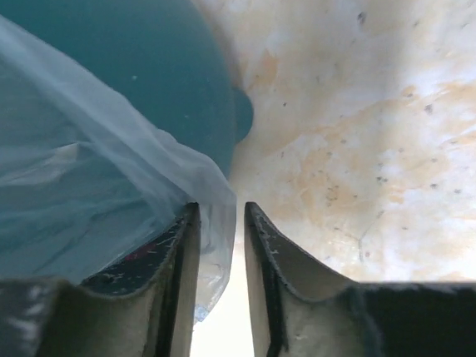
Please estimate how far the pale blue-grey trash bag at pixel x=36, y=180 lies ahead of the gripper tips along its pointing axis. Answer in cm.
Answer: 0.7 centimeters
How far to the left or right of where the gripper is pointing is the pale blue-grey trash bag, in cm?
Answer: Left by 7.6 centimeters
